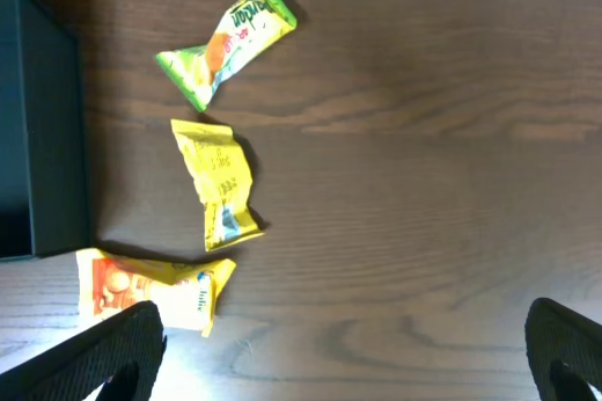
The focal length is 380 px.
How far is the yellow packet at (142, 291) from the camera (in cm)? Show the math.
True span ~ 10.1 cm
Endpoints: (80, 286), (215, 298)
Span in pixels = sqrt((215 - 80)**2 + (298 - 286)**2) = 136 px
Depth = focal length * true span / span in pixels = 380 * 10.1 / 136 = 28.2 cm
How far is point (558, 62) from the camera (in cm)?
42.6
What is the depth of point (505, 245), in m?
0.40
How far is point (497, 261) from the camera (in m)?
0.40
